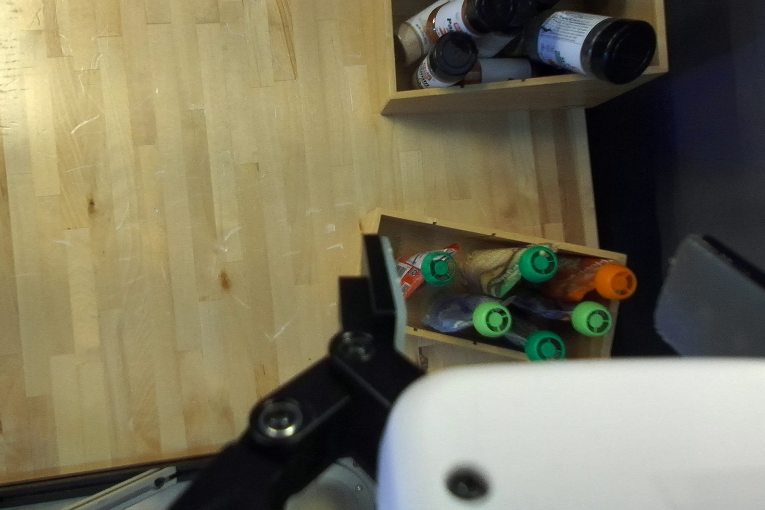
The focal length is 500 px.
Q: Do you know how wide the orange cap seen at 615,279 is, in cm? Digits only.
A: 4
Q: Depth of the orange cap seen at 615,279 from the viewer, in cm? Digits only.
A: 45
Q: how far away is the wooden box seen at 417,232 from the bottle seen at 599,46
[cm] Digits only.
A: 26
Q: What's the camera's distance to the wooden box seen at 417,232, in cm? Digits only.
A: 60
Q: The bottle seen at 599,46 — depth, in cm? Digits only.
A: 45
